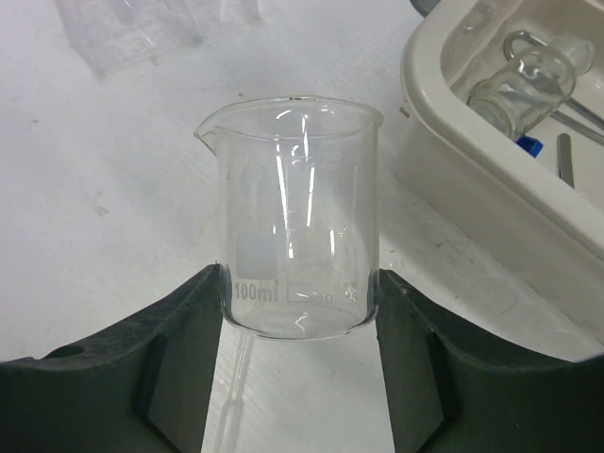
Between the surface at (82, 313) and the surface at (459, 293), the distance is 26.0 cm.
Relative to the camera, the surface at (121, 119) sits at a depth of 30.3 cm.
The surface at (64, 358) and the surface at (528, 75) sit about 30.4 cm from each other.
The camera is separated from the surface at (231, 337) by 27.8 cm.
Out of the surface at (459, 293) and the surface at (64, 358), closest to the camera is the surface at (64, 358).
